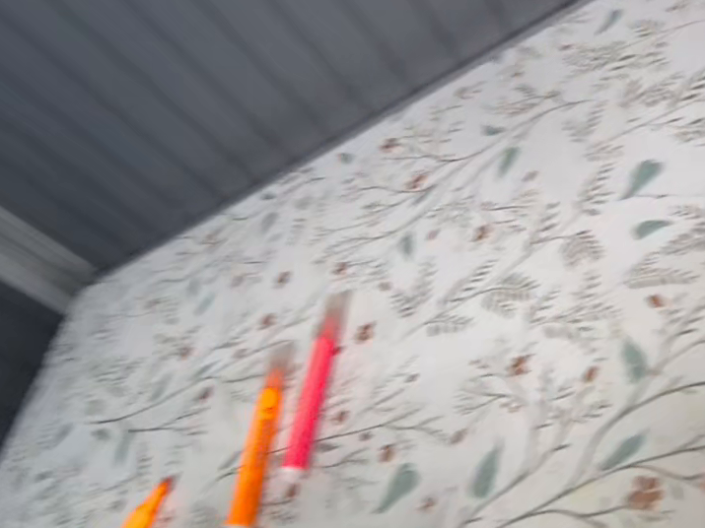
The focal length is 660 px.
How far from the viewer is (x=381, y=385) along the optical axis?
1.448 feet

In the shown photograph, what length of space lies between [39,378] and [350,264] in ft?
1.570

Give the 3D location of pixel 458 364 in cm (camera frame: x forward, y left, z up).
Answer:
(40.3, -6.7, -5.8)

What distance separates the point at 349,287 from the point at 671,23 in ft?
0.983

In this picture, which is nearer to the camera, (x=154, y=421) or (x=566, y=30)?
(x=566, y=30)

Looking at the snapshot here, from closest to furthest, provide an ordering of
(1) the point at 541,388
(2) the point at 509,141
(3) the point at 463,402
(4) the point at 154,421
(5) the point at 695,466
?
(5) the point at 695,466 → (1) the point at 541,388 → (3) the point at 463,402 → (2) the point at 509,141 → (4) the point at 154,421

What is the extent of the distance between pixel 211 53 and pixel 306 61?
9.0 centimetres

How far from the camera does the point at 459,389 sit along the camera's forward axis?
38.9cm

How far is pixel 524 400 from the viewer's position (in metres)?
0.353

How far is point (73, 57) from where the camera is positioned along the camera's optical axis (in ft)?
2.367

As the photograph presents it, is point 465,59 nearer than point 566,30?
No

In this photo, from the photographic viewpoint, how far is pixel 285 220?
66.4cm

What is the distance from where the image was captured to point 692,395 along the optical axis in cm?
28.3

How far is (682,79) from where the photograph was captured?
0.396m

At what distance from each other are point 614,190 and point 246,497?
0.301 metres

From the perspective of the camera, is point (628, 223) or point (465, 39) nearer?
point (628, 223)

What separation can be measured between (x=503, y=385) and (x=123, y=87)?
532 mm

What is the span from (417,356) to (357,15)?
0.331 m

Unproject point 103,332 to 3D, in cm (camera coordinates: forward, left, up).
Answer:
(80.2, 25.9, -7.1)

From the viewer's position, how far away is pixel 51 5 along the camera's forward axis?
0.683m

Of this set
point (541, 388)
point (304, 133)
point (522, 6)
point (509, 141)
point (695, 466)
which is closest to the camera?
point (695, 466)

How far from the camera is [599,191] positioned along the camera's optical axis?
39.5 centimetres

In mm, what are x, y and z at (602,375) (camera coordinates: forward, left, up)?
(325, -130, -55)
